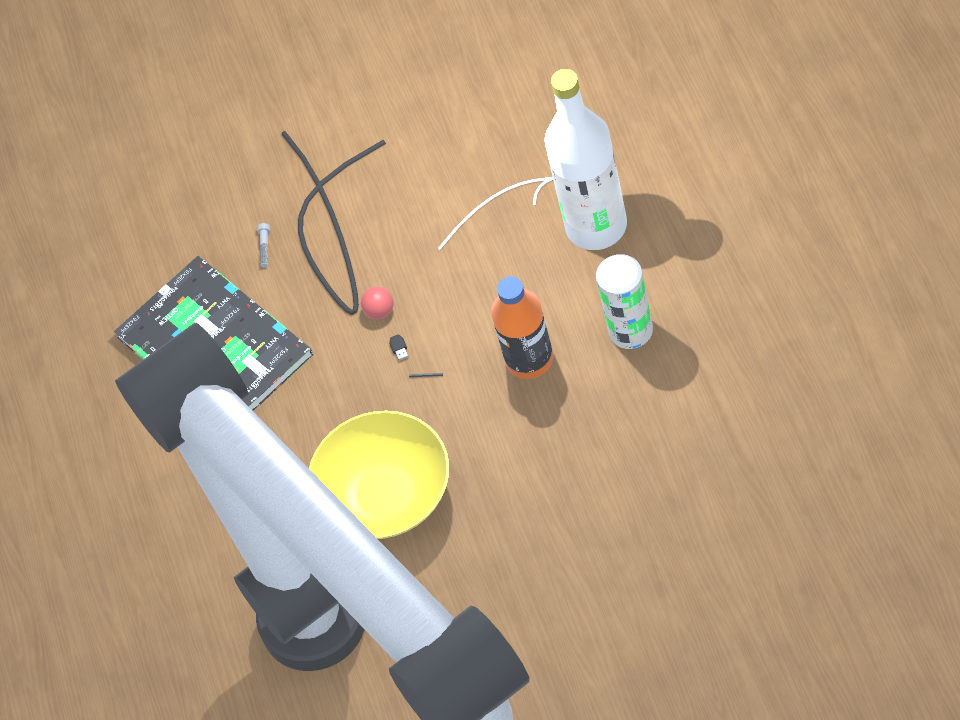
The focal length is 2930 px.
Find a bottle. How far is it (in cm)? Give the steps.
Location: (583, 169)
Edges: (550, 165), (613, 152)
Span in pixels = sqrt((613 - 550)^2 + (165 - 152)^2) = 64 px
Real span: about 7.4 cm
Depth = focal length * real span / span in pixels = 2930 * 7.4 / 64 = 338.8 cm
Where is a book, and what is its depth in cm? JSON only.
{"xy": [226, 321], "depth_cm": 355.4}
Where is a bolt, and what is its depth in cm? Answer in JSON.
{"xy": [263, 233], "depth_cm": 361.5}
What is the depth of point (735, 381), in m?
3.421
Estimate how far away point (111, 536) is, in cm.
344.5
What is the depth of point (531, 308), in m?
3.367
